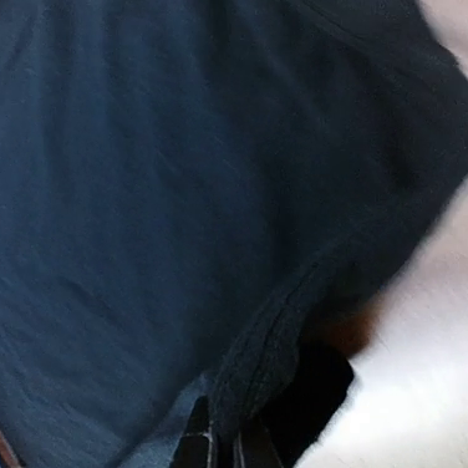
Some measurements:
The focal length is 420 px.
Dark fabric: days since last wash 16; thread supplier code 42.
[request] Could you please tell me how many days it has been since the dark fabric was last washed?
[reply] 16 days
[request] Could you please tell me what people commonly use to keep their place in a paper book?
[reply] A bookmark
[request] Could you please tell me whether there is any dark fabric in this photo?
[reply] Yes, there is dark fabric in the photo.
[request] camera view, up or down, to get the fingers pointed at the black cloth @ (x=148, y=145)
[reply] up
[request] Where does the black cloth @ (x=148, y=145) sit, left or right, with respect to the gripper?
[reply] left
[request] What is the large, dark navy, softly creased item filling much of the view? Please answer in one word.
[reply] Cloth
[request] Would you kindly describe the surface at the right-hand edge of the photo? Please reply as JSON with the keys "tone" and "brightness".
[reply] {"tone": "whitish with a hint of pink", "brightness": "light"}
